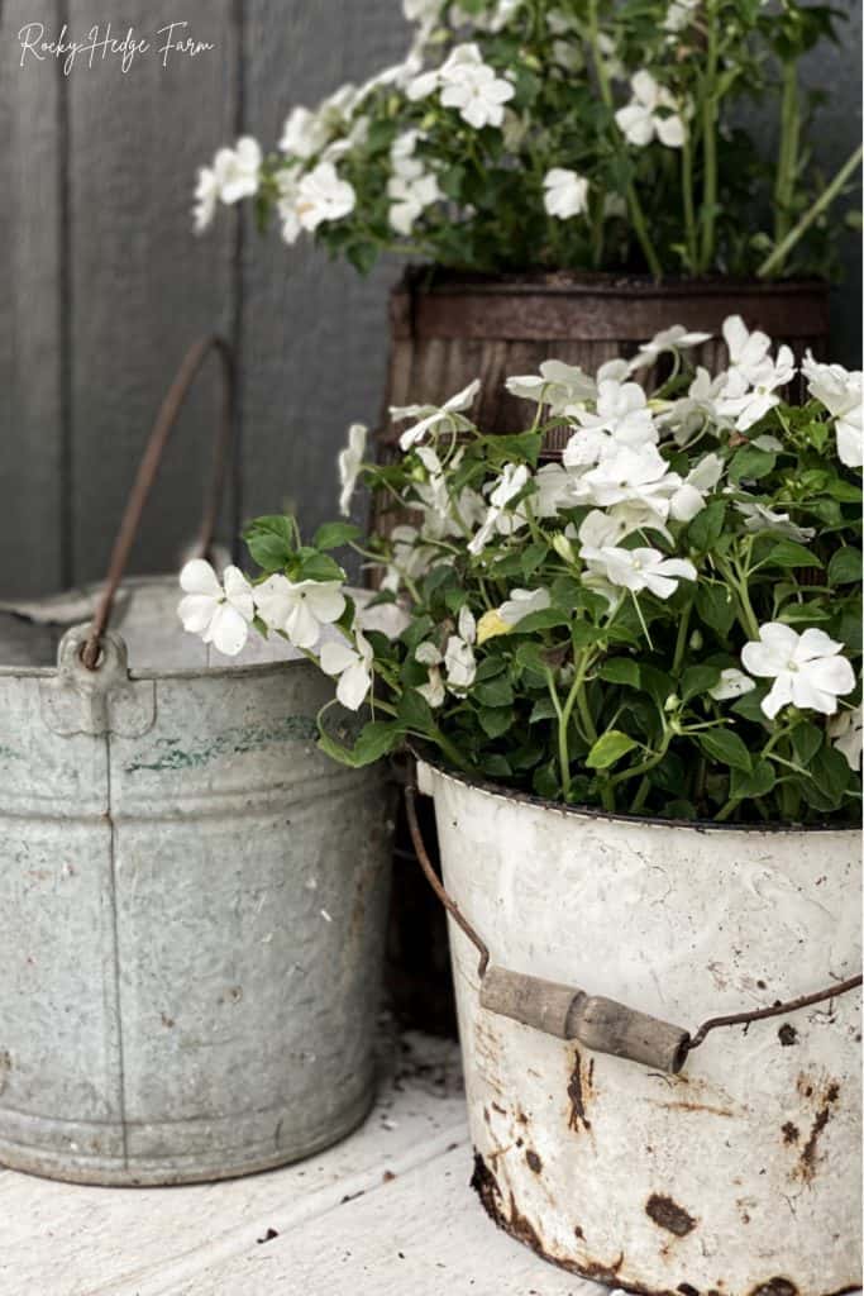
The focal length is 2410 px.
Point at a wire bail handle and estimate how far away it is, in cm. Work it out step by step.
Location: (153, 472)
Opposite edges: (89, 668), (225, 342)
Apparent size = √((225 - 89)² + (668 - 342)²) = 353 px
True size ≈ 17.0 cm
Distance = focal length · true size / apparent size = 2410 · 17.0 / 353 = 116.1 cm
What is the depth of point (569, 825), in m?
1.00
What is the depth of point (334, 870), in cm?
112.6
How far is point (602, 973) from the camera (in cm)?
101.1
